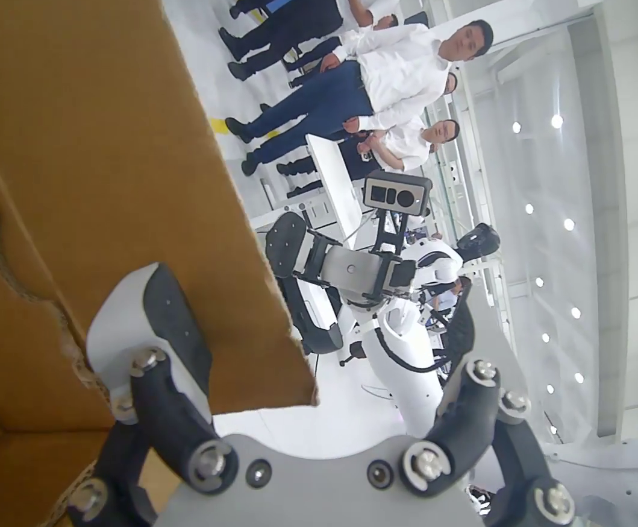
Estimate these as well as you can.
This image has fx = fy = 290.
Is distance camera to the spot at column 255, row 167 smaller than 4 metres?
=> yes
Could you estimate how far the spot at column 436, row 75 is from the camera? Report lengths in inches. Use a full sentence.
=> The spot at column 436, row 75 lies at roughly 67.6 inches from the camera.
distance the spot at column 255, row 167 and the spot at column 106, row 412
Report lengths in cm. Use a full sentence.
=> The segment joining the spot at column 255, row 167 and the spot at column 106, row 412 has a length of 212.5 centimetres.
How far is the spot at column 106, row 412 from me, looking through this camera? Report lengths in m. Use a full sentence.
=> The estimated depth of the spot at column 106, row 412 from the camera is 0.154 metres.
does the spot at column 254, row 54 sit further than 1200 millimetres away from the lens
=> yes
